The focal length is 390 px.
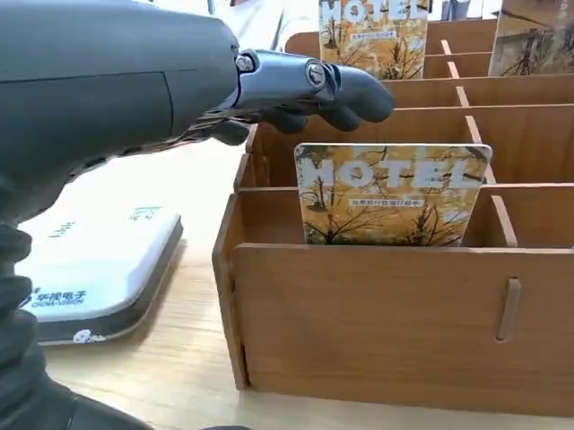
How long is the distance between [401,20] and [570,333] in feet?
0.522

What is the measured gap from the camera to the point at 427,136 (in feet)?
0.616

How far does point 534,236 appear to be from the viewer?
150 mm

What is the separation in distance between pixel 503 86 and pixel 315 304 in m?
0.148

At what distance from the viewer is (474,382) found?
0.149 meters

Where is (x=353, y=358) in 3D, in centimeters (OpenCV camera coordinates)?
(2.6, 5.7, 15.3)

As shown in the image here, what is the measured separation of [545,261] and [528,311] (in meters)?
0.020

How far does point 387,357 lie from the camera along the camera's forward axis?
0.493 feet

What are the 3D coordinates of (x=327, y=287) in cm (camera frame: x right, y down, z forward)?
(1.5, 2.6, 14.1)

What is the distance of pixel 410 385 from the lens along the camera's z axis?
155mm

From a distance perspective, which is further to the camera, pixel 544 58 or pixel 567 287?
pixel 544 58

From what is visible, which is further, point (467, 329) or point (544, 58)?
point (544, 58)

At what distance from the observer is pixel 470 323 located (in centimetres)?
13.8

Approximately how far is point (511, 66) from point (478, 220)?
0.101 meters

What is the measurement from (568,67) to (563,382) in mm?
152

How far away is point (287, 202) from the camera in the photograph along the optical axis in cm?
15.9

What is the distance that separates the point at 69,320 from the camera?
18.8 cm

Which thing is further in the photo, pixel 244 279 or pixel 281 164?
pixel 281 164

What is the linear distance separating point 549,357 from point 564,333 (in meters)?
0.012

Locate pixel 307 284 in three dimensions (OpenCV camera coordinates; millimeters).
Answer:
(7, 25, 142)

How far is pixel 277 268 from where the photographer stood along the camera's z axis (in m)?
0.141
